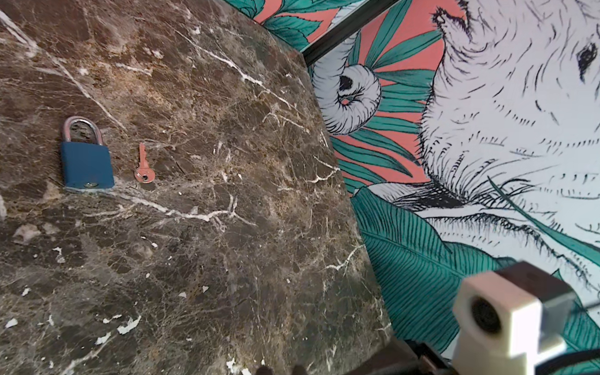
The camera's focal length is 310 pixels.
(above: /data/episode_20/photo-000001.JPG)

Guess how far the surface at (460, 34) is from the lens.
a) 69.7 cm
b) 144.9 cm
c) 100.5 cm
a
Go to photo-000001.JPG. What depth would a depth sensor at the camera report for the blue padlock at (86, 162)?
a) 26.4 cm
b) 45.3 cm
a
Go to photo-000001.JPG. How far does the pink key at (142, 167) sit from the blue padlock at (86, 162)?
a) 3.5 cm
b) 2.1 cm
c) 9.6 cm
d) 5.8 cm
d
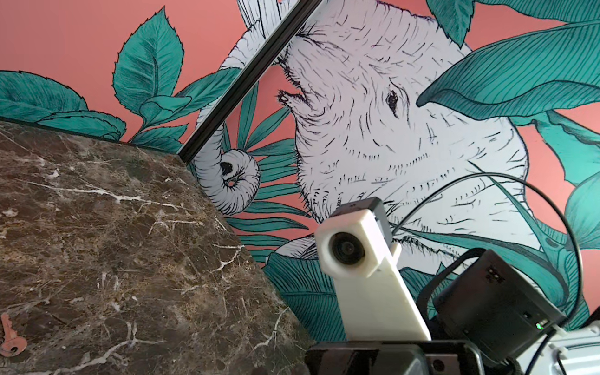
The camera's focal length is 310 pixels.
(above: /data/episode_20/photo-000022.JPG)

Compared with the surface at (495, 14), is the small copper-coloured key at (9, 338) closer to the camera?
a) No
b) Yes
b
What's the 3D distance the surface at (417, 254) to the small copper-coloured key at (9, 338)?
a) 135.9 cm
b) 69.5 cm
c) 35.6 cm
b
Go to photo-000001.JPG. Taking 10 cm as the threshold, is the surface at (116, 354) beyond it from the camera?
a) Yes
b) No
a
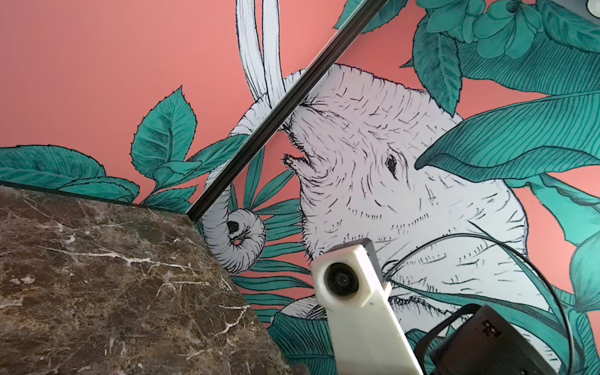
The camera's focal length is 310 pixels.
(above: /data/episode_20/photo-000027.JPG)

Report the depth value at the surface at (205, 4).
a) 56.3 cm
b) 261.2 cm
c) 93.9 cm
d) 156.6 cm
a
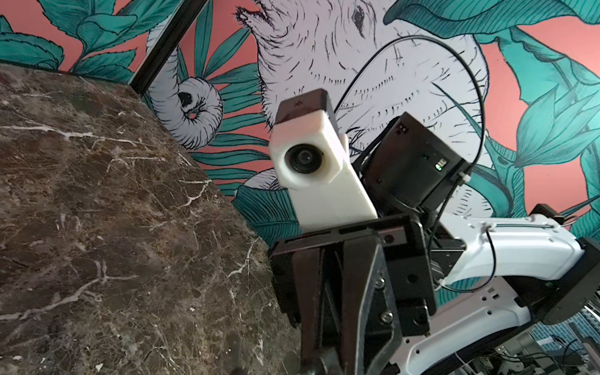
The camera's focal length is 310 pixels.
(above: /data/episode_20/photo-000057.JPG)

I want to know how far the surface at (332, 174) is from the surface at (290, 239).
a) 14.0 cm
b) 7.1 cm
b
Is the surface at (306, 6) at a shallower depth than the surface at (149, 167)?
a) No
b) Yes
a
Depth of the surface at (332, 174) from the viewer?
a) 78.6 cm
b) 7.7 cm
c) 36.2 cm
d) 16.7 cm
d
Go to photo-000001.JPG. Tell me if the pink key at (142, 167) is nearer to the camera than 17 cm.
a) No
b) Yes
a
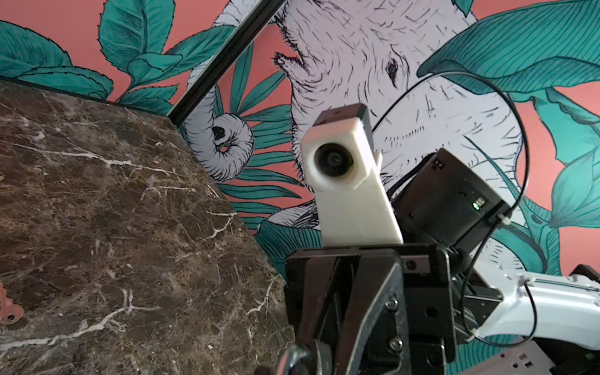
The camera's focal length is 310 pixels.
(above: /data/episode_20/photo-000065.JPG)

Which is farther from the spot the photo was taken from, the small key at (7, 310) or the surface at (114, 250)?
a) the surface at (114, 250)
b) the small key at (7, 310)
a
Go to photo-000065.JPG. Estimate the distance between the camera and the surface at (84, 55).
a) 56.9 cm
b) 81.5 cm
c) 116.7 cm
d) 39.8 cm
a
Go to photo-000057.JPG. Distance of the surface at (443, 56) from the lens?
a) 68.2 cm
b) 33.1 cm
a
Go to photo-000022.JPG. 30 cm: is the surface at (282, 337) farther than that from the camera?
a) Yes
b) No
a
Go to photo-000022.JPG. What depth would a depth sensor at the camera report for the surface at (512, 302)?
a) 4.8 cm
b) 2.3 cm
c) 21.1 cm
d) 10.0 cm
c
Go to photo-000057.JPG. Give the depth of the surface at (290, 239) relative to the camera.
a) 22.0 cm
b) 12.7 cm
a
